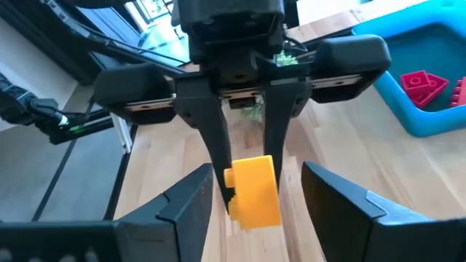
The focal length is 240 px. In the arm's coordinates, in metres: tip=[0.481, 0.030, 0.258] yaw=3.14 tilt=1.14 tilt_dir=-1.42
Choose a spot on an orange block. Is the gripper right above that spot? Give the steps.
Orange block: pixel (250, 177)
Spot straight below the gripper: (262, 177)
Offset right in the picture: about -0.005 m
Offset up in the picture: about 0.001 m
Picture right, in the arm's axes = (cos(yaw), sin(yaw)) = (cos(3.14), sin(3.14)) = (-1.000, 0.002)
Picture up, in the arm's axes = (-sin(yaw), cos(yaw)) = (-0.002, -1.000)
Move = offset right * picture right + offset up * picture up = -0.005 * (-1.000, 0.002) + 0.001 * (-0.002, -1.000) = (0.005, -0.001) m
New position = tip + move = (0.481, 0.030) + (0.005, -0.001) = (0.486, 0.029) m
Distance to move = sqrt(0.005^2 + (-0.001)^2) = 0.005 m
Lined up (within 0.02 m)? 0.005 < 0.02, so yes
